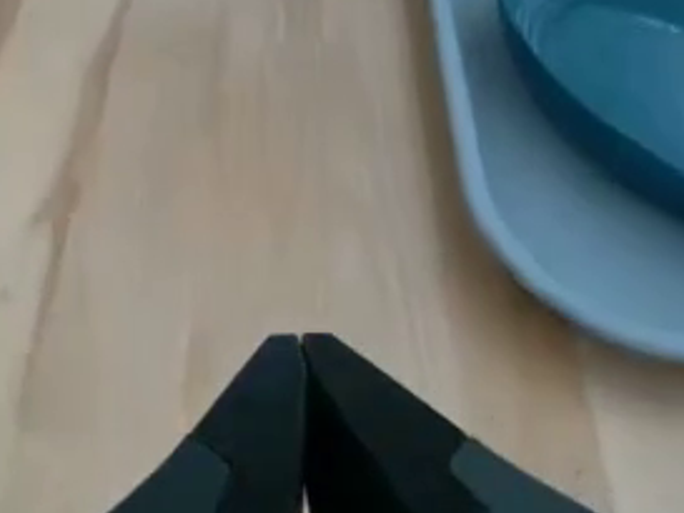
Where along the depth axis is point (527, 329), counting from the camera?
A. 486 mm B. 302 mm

B

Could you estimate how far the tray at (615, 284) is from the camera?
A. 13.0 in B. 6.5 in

A

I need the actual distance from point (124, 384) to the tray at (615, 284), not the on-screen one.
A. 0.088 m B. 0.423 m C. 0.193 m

C

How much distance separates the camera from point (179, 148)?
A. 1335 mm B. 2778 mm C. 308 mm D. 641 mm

C

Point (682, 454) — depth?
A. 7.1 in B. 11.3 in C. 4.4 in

B

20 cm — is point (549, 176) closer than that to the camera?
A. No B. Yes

A

